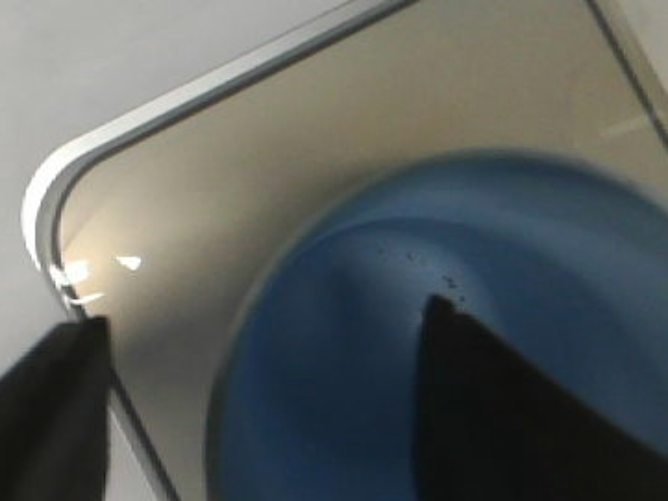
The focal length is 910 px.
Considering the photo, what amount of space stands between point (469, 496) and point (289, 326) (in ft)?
0.29

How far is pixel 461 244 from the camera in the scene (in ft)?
0.64

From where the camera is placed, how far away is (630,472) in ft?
0.29

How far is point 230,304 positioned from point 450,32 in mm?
76

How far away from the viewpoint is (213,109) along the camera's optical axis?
0.19 metres

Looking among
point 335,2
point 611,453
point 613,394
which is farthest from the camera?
point 335,2

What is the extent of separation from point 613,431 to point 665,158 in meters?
0.13

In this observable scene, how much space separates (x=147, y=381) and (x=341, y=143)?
6.5cm

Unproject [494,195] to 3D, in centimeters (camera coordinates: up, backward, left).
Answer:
(1.2, -19.7, -3.4)

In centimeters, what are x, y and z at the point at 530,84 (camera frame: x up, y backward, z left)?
(3.7, -20.1, -4.3)

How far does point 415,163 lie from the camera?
198mm

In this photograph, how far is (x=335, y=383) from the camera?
19.5 cm

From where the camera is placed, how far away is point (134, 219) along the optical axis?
0.19 metres

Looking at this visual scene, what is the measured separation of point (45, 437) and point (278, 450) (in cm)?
10.2

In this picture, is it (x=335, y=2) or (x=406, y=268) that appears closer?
(x=406, y=268)

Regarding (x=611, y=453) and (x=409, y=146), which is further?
(x=409, y=146)

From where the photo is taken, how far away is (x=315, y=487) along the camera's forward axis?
0.624 feet

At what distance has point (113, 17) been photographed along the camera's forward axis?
0.733 ft

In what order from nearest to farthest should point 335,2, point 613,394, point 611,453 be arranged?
1. point 611,453
2. point 613,394
3. point 335,2

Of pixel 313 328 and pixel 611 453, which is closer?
pixel 611 453

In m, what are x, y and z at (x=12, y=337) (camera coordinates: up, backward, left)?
(-0.022, -0.223, 0.080)

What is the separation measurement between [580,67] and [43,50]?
12.9cm

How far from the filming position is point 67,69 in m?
0.22
